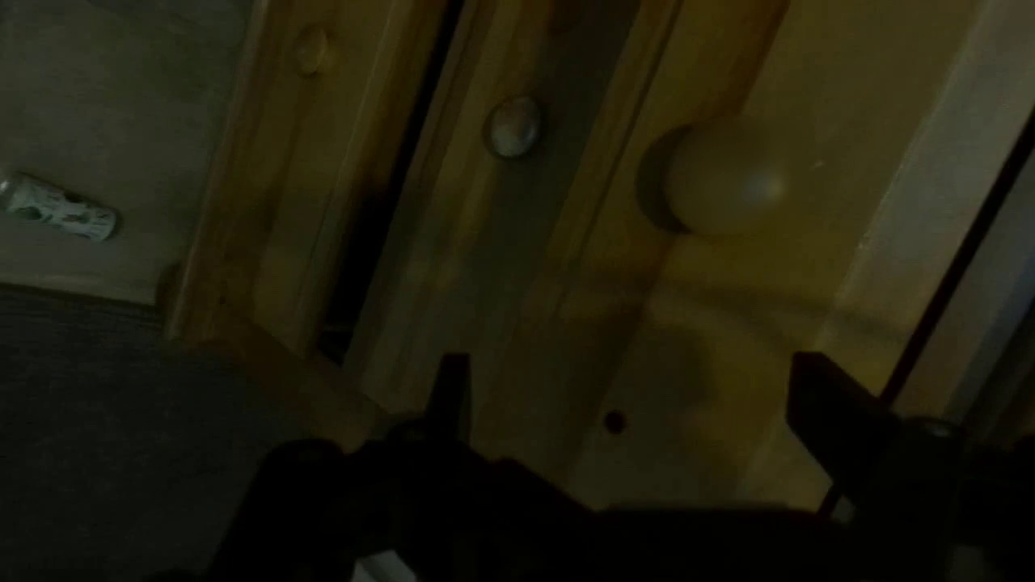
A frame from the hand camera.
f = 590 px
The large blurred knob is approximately 44 millimeters in width.
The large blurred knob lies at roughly 211 millimeters from the camera.
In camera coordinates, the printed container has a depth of 632 millimeters.
